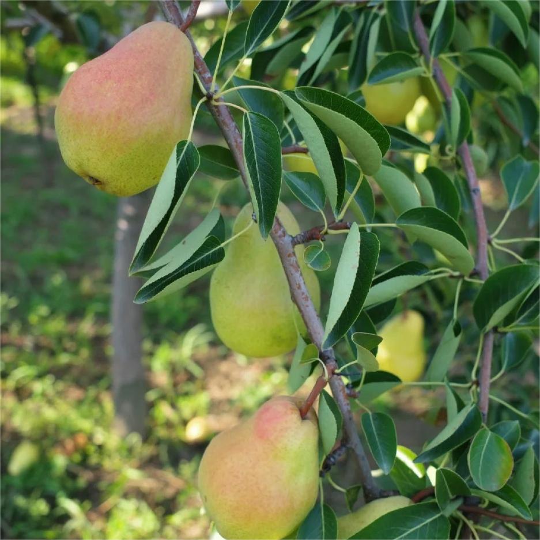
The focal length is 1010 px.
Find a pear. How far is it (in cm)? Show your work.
Location: (128, 110)
Edge pixels: (90, 182), (173, 25)
Size in the image = √((173 - 90)² + (182 - 25)²) = 178 px
Physical size ≈ 9.5 cm
Depth = focal length × physical size / size in the image = 1010 × 9.5 / 178 = 53.9 cm
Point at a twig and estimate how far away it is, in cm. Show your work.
Location: (477, 207)
Edge pixels: (416, 8), (486, 417)
Size in the image = √((486 - 416)² + (417 - 8)²) = 415 px
Physical size ≈ 28.9 cm
Depth = focal length × physical size / size in the image = 1010 × 28.9 / 415 = 70.3 cm
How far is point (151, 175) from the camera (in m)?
0.55
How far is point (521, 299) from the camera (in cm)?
64.8
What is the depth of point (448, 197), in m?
0.67
